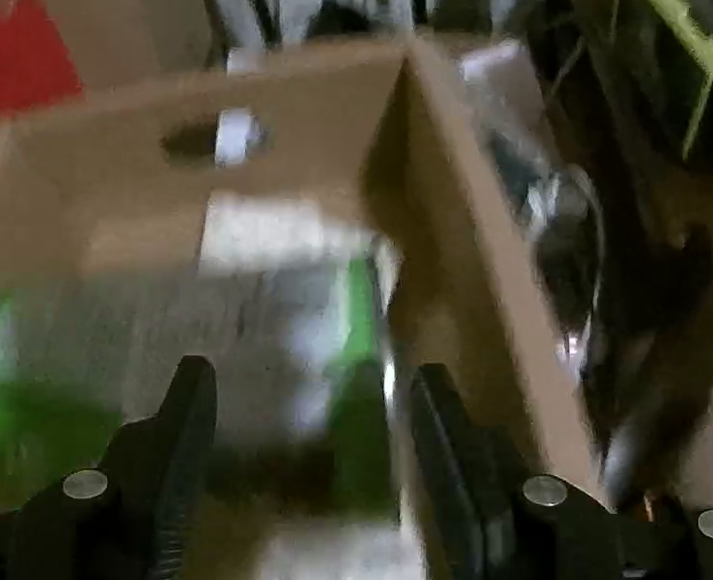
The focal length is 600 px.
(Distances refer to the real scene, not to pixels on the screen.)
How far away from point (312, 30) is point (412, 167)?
25.24 inches

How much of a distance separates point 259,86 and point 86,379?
0.560ft

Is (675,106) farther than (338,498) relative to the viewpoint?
Yes

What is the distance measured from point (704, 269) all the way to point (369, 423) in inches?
10.21

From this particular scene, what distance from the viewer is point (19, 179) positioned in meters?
0.274

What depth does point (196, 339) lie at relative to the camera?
17.1cm

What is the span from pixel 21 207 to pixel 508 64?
1.716ft

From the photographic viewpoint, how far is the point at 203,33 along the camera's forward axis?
767 millimetres

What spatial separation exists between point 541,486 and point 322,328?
9.4 centimetres

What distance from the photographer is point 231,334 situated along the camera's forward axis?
0.170 m

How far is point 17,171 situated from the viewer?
0.273 metres

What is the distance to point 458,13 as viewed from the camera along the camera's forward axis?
0.943 meters

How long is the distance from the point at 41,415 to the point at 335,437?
9.3 cm

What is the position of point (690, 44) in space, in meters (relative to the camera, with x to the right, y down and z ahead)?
(0.208, -0.142, 0.304)

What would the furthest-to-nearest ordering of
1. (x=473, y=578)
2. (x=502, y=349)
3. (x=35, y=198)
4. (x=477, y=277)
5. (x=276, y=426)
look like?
(x=35, y=198) → (x=477, y=277) → (x=502, y=349) → (x=276, y=426) → (x=473, y=578)

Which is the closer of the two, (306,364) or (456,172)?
(306,364)

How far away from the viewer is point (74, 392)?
0.547ft

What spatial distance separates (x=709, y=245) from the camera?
30.9 centimetres

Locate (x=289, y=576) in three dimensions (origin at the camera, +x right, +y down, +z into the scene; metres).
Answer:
(-0.023, 0.109, 0.207)

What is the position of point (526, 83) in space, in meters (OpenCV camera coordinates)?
(0.188, -0.219, 0.605)

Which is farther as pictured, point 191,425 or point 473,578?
point 191,425

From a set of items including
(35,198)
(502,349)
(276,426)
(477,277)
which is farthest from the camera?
(35,198)

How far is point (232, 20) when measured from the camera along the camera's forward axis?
94.5cm
